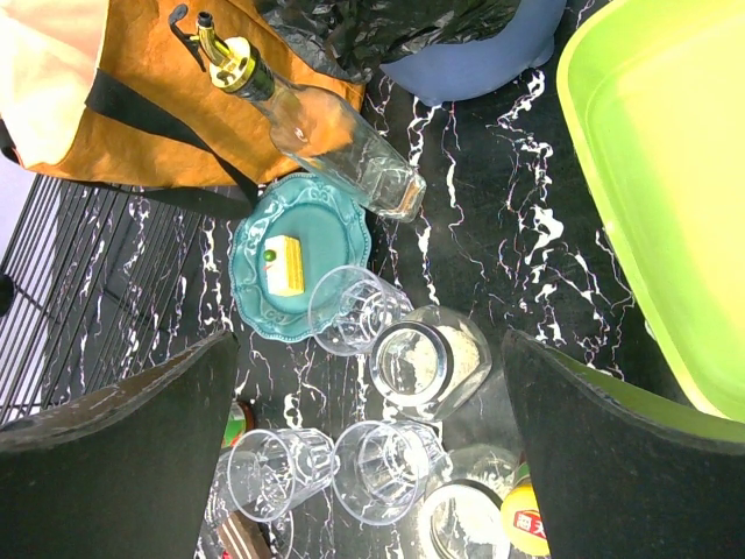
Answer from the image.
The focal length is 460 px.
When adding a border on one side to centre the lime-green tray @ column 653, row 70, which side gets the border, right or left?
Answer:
Right
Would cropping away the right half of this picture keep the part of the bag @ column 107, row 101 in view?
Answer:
Yes
